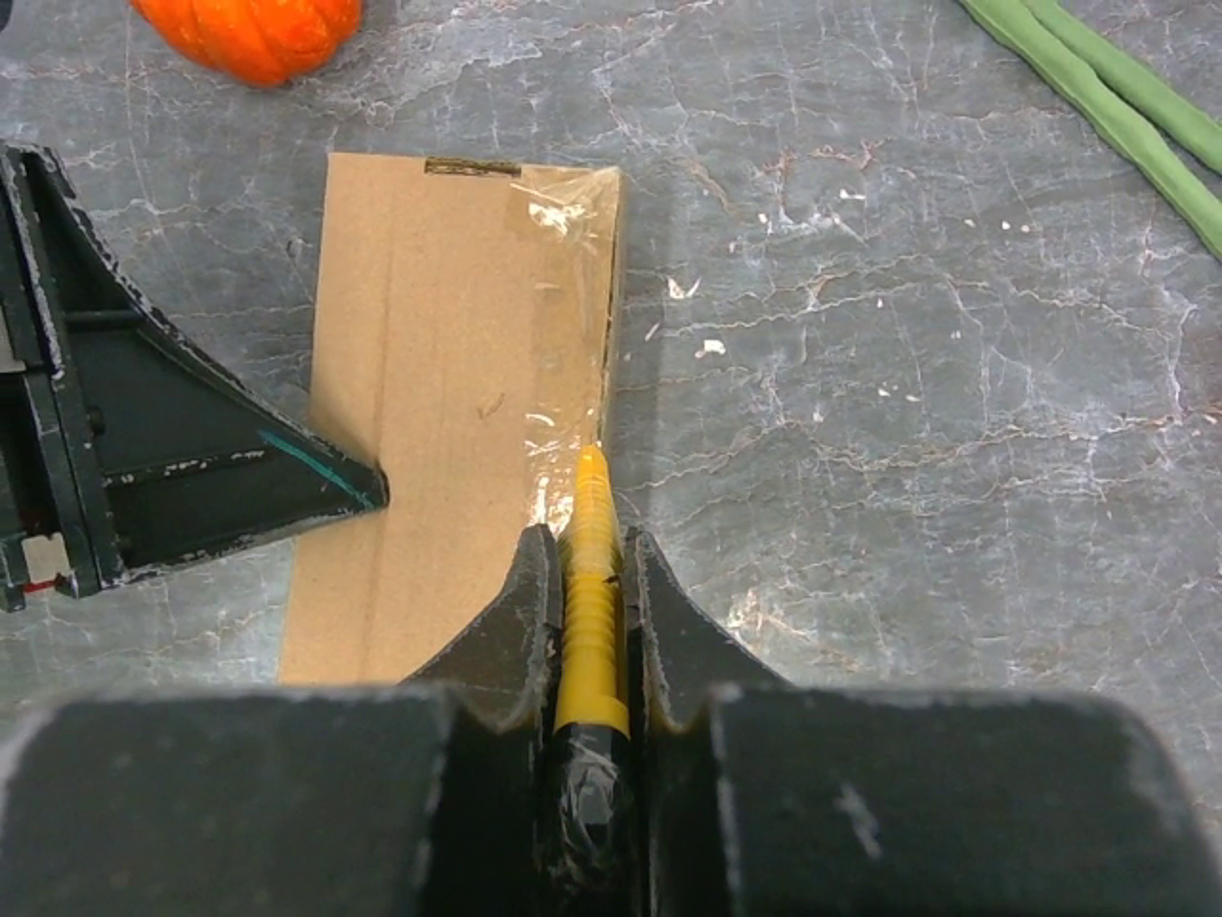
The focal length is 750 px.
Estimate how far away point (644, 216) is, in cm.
27.6
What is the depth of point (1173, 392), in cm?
27.0
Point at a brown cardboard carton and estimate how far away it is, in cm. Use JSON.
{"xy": [468, 281], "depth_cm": 22.6}
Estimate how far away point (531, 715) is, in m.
0.068
